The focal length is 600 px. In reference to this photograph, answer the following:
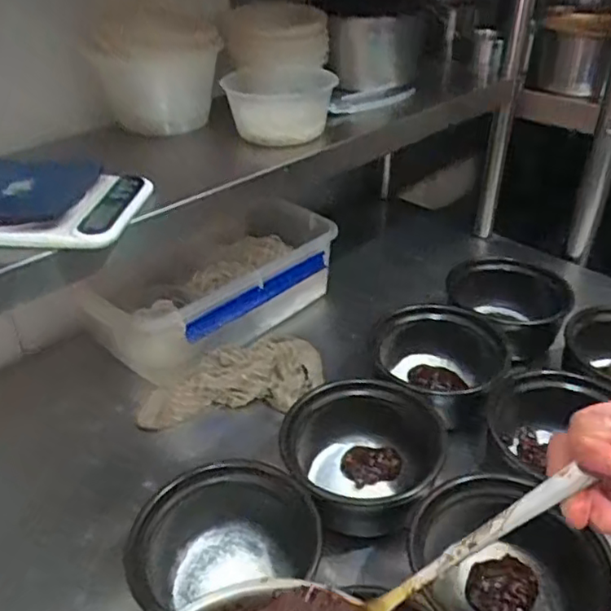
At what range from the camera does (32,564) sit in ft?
2.017

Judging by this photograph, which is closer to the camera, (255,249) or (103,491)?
(103,491)

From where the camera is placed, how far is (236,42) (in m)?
0.802

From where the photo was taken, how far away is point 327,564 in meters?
0.619

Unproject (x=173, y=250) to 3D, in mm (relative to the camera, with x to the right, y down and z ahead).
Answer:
(-221, -92, 1011)

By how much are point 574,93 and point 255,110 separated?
604 millimetres

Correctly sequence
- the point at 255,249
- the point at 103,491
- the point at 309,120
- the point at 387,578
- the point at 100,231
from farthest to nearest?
the point at 255,249
the point at 309,120
the point at 103,491
the point at 387,578
the point at 100,231

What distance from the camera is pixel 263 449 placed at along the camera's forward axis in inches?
29.48

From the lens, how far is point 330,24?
37.41 inches

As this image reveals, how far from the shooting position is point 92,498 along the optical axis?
681 mm

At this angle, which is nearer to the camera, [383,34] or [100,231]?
[100,231]

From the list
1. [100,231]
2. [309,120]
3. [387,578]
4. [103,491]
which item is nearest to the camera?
[100,231]

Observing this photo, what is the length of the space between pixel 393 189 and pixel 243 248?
44.0 centimetres

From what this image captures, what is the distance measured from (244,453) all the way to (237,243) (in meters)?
0.411

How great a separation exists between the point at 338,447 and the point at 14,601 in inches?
14.49

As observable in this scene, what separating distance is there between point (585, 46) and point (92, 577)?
1087 mm

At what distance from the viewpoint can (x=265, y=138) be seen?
75.0cm

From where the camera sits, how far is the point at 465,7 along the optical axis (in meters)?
1.301

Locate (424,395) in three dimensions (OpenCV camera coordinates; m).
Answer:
(0.136, 0.103, 0.689)

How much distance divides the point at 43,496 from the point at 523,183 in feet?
3.337

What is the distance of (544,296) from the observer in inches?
35.38

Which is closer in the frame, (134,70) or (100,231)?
(100,231)

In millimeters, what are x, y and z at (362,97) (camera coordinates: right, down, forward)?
(84, -305, 880)
